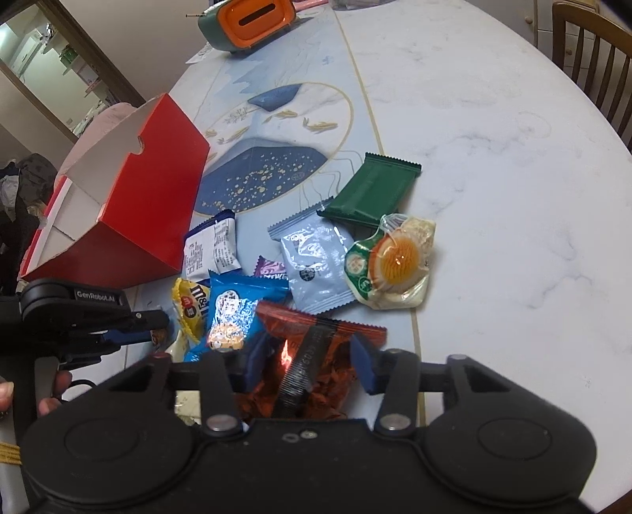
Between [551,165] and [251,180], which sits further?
[251,180]

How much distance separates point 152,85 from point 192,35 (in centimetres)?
32.6

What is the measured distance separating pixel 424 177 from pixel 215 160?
0.848 feet

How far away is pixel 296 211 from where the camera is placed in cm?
25.9

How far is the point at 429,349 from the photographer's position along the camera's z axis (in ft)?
0.560

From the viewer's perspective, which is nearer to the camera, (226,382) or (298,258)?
(226,382)

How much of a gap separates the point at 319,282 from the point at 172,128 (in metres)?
0.261

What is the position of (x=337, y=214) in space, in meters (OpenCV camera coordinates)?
(0.020, -0.039, 0.209)

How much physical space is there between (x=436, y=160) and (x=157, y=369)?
0.252m

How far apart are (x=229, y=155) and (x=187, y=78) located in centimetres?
50.8

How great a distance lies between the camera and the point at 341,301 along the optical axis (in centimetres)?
19.6

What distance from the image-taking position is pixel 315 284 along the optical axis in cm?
20.3

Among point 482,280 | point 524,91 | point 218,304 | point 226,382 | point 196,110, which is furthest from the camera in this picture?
point 196,110

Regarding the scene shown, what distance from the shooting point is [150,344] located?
256 millimetres

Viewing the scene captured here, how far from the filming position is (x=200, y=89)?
51.6 cm

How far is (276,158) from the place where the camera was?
303mm

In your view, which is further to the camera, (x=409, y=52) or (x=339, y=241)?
(x=409, y=52)

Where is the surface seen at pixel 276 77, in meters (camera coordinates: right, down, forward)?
(-0.054, -0.312, 0.405)

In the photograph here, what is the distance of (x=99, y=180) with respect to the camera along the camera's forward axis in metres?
0.394

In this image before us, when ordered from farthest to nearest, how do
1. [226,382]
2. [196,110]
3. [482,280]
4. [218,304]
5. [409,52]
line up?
[196,110] > [409,52] > [218,304] > [482,280] > [226,382]

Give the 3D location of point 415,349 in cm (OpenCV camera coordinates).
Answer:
(6.7, 5.1, 17.4)

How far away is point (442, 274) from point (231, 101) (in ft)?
1.414

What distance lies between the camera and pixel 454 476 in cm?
3.8
